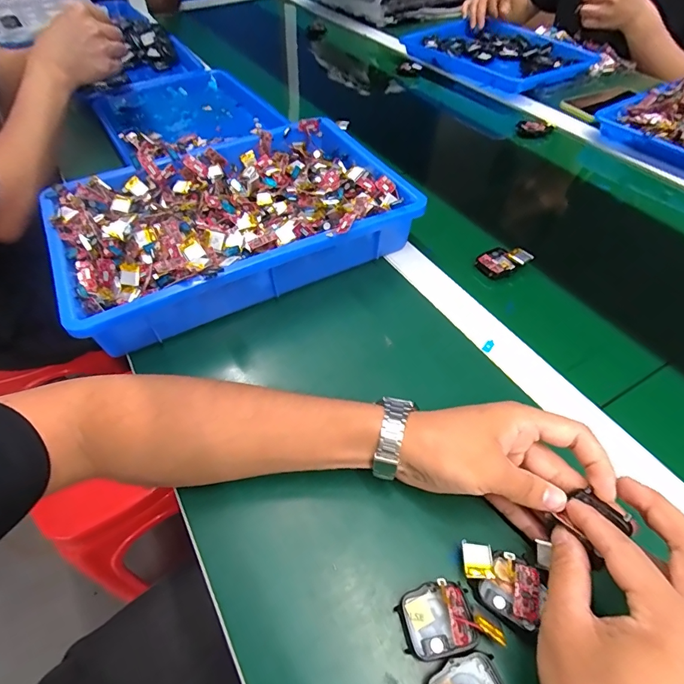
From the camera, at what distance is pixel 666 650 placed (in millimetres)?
172

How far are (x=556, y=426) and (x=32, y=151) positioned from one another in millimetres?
721

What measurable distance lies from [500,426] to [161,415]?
0.737 ft

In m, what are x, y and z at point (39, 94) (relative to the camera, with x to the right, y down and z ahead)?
(-0.385, -0.314, 0.517)

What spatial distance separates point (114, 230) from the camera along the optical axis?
1.315 ft

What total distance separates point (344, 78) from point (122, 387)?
108.2cm

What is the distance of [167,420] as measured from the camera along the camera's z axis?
0.265 meters

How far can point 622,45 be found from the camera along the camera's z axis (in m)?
0.875

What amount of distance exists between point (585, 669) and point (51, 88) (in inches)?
30.38

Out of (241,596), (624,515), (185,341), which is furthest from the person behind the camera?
(185,341)

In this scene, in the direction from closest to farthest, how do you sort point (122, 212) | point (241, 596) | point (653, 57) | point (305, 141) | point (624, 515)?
point (624, 515), point (241, 596), point (122, 212), point (305, 141), point (653, 57)

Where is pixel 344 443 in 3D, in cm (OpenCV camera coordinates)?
(0.1, 7.0, 27.5)

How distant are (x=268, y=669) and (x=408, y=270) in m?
0.379

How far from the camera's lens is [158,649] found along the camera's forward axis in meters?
0.419

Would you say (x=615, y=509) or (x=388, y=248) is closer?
(x=615, y=509)

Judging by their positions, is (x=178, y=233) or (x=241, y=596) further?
(x=178, y=233)

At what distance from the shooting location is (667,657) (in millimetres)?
171

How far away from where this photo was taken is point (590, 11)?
0.784 metres

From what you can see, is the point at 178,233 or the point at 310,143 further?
the point at 310,143

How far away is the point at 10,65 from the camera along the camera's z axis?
0.771 meters

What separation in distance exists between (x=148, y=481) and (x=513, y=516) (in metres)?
0.263

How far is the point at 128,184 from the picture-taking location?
18.50 inches

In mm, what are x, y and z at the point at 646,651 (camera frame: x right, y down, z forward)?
(134, 137, 175)
